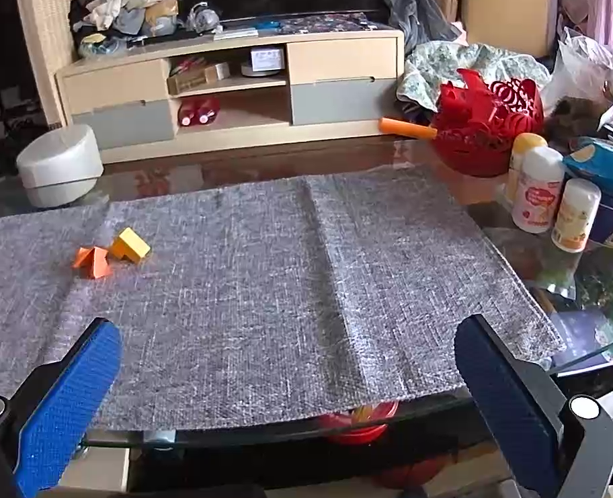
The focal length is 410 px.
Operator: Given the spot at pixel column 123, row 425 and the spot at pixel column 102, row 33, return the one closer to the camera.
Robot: spot at pixel column 123, row 425
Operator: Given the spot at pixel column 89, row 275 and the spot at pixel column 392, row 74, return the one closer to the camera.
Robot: spot at pixel column 89, row 275
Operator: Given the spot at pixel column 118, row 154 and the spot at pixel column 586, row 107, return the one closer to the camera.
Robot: spot at pixel column 586, row 107
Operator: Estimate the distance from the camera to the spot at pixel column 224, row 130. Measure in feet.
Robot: 5.5
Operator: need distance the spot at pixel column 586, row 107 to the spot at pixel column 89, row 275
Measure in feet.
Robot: 2.5
